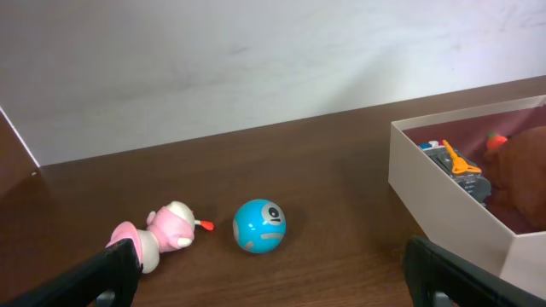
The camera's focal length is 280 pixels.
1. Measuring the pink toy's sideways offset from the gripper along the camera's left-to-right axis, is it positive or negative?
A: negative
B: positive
A
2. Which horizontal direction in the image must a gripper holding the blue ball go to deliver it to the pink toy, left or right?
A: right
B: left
B
